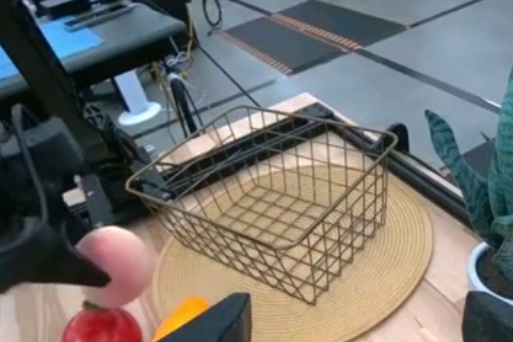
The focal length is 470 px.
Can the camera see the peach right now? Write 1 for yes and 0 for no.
1

